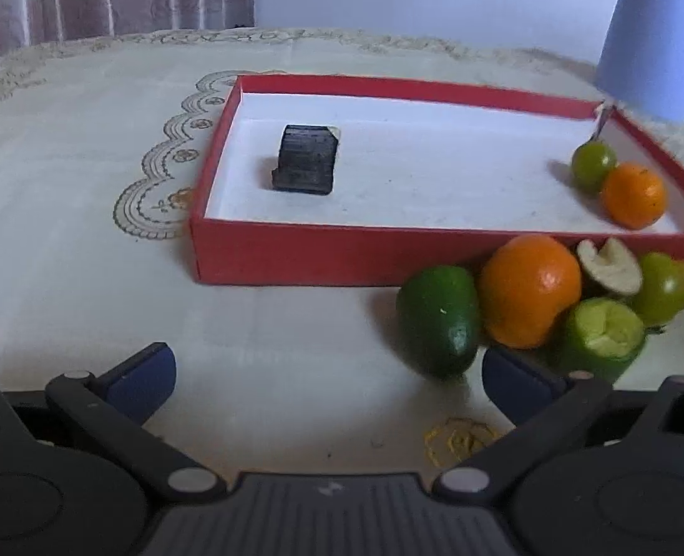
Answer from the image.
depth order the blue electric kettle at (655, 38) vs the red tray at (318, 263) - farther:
The blue electric kettle.
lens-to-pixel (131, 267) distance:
7.8 in.
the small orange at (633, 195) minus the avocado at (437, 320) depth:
3.2 in.
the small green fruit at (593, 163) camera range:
10.6 in.
